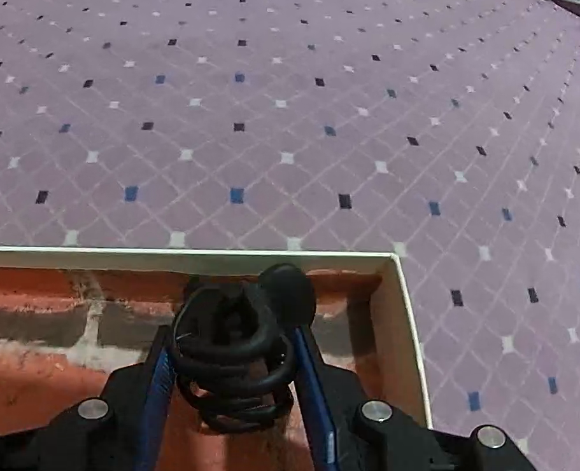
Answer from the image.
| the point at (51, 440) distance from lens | 6 cm. |
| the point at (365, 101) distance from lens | 25 cm. |
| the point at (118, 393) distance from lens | 8 cm. |
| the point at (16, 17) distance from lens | 31 cm. |
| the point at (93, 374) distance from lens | 13 cm. |
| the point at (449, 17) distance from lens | 39 cm. |
